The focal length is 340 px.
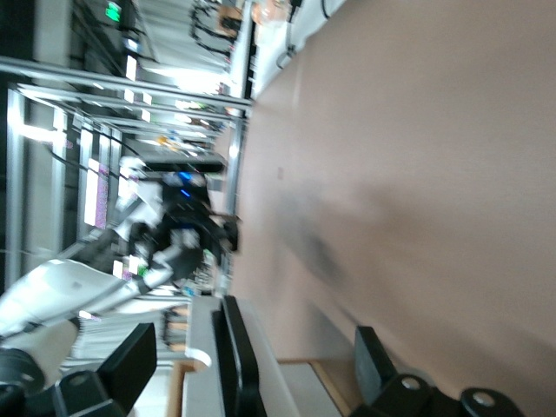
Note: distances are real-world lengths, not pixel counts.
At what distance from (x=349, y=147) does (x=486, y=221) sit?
0.244m

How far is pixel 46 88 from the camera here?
176.3 cm

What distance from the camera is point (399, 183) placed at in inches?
13.07

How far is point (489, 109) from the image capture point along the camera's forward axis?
9.22 inches

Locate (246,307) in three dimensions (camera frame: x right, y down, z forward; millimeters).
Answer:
(-30, 85, 294)

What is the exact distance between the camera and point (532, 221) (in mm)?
197

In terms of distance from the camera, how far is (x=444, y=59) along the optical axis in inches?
11.17

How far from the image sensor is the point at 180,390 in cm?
37.9

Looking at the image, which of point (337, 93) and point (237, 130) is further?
point (237, 130)

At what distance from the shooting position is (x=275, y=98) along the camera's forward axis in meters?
0.911

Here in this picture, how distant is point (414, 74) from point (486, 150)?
0.126m

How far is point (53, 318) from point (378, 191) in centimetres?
60.3

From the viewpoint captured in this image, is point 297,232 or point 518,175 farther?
point 297,232

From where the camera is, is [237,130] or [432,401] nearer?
[432,401]

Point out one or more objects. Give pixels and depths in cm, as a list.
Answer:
- handle [240,356]: 19.9 cm

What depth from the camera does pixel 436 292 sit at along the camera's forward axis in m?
0.270

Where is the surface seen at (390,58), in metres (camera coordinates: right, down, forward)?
(0.121, -0.166, 0.367)

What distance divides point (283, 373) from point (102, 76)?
1.242 meters
